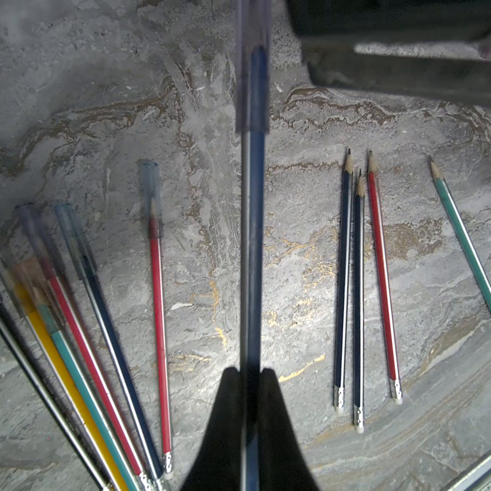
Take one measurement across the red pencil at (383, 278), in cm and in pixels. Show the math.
Real span ≈ 18.4 cm
Edges: (369, 151), (397, 403)
Span in the image = sqrt((397 - 369)^2 + (403 - 151)^2) = 254 px
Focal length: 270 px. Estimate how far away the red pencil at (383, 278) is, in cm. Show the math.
Distance = focal length * real span / span in the image = 270 * 18.4 / 254 = 19.6 cm
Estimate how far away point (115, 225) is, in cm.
18.4
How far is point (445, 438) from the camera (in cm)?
22.8
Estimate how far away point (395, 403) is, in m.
0.219
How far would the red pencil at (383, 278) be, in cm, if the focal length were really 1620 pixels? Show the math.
Distance = focal length * real span / span in the image = 1620 * 18.4 / 254 = 117.4 cm
